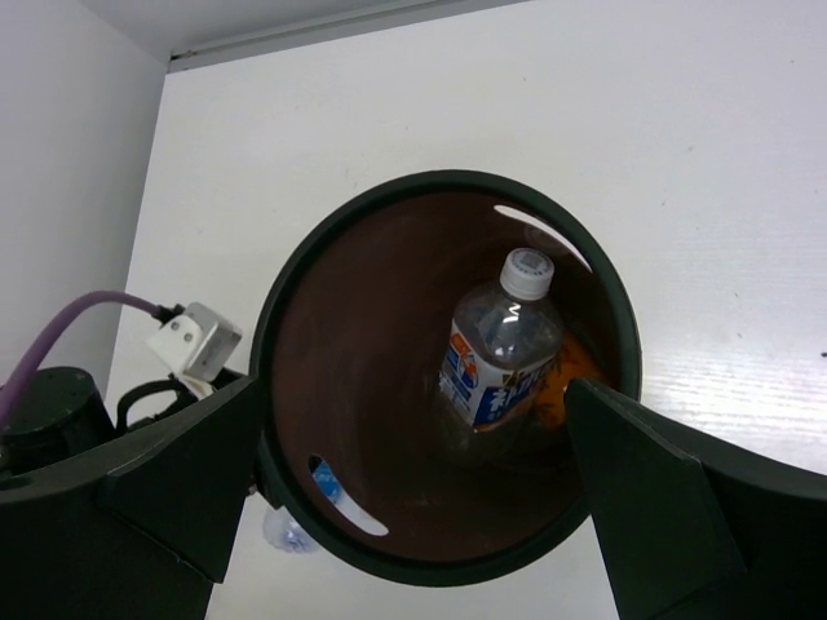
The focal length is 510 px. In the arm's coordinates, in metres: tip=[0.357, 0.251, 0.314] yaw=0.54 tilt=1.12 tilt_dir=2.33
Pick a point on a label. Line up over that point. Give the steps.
Label: at (489, 394)
Where the gripper would land: (573, 415)
Error right in the picture ≈ -0.035 m
Error up in the picture ≈ 0.012 m
Picture right, in the arm's axes = (cos(yaw), sin(yaw)) = (cos(0.54), sin(0.54)) = (0.858, 0.514)
Picture up, in the arm's axes = (-sin(yaw), cos(yaw)) = (-0.514, 0.858)
Move = error right × picture right + error up × picture up = -0.035 × (0.858, 0.514) + 0.012 × (-0.514, 0.858) = (-0.036, -0.008) m
Goal = tip + move = (0.357, 0.251) + (-0.036, -0.008) = (0.321, 0.243) m
Length of the move = √((-0.036)² + (-0.008)²) = 0.037 m
Lined up before moving (within 0.02 m)? 0.037 ≥ 0.02, so no
